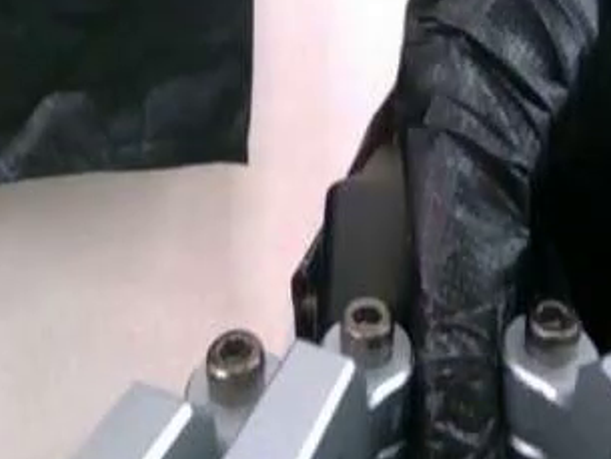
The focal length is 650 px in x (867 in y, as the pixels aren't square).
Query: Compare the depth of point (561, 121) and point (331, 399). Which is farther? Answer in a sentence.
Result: Of point (561, 121) and point (331, 399), the more distant from the viewpoint is point (561, 121).
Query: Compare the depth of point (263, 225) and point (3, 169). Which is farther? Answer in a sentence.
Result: Of point (263, 225) and point (3, 169), the more distant from the viewpoint is point (263, 225).
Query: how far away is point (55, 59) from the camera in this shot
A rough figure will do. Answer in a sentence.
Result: From where the picture was taken, point (55, 59) is about 37 cm away.
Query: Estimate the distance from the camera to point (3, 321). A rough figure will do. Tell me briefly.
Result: In camera coordinates, point (3, 321) has a depth of 42 cm.
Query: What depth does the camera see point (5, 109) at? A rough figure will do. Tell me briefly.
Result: The distance from the camera to point (5, 109) is 37 cm.
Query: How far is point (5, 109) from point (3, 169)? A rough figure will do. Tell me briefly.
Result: The estimated distance from point (3, 169) to point (5, 109) is 3 cm.
